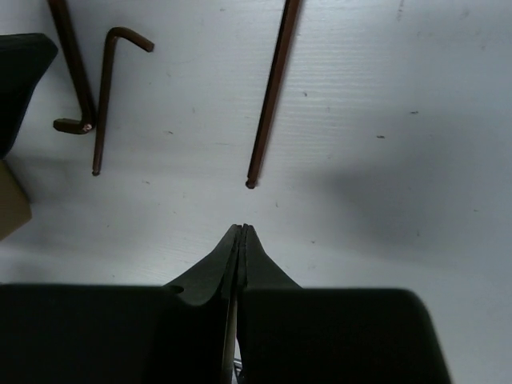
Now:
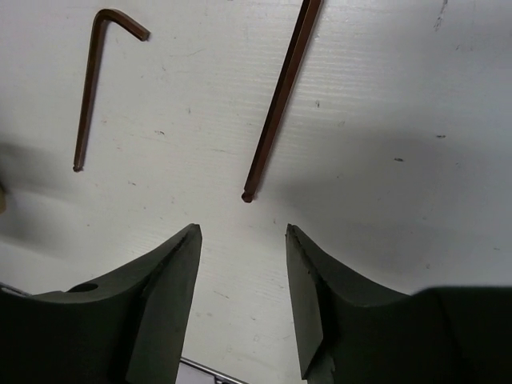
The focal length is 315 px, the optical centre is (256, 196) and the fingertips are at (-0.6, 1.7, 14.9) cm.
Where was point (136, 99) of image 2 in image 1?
[145, 104]
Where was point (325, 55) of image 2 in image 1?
[307, 50]
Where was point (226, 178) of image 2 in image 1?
[230, 168]
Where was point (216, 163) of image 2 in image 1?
[220, 156]
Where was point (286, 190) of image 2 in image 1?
[285, 174]
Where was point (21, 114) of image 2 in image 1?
[44, 127]
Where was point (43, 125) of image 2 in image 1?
[64, 135]
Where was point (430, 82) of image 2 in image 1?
[399, 65]
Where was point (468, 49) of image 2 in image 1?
[427, 34]
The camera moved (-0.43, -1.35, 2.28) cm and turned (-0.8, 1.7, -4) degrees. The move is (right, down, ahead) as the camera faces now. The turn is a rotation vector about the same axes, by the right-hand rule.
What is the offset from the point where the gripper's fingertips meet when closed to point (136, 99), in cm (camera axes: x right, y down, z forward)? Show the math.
In image 1: (145, 104)
Lens distortion: small
With the camera's turn undone = (145, 104) rotated by (0.8, -1.7, 4) degrees = (141, 90)
Disparity in y = 90 − 99 = -9 px, too small to triangulate
Depth by eye ≈ 21.0 cm
Right of the camera ≈ -8.1 cm
Down from the camera ≈ -6.6 cm
From the fingertips = (right, down, depth) − fingertips = (-8.1, -6.6, 21.0) − (-0.6, 1.7, 14.9) = (-7.5, -8.3, 6.1) cm
Between the fingers? no
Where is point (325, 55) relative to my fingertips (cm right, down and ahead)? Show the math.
In image 1: (307, 50)
Lens distortion: small
With the camera's turn undone = (307, 50) rotated by (0.8, -1.7, 4) degrees = (308, 49)
Disparity in x = 308 − 325 = -17 px
Pixels from centre = 308 − 256 = 52 px
Depth = (focal length × move right − pixels from centre × move ahead) ÷ disparity = (315 × (-0.43) − 52 × 2.28) ÷ (-17) = (-135.45 − 118.56) ÷ (-17) = -254.01 ÷ (-17) = 14.9 cm
Right of the camera = (x − centre x) × depth ÷ focal length = (325 − 256) × 14.9 ÷ 315 = 3.3 cm
Down from the camera = (y − centre y) × depth ÷ focal length = (55 − 196) × 14.9 ÷ 315 = -6.7 cm
From the fingertips = (right, down, depth) − fingertips = (3.3, -6.7, 14.9) − (-0.6, 1.7, 14.9) = (3.9, -8.4, 0.0) cm
Between the fingers? no
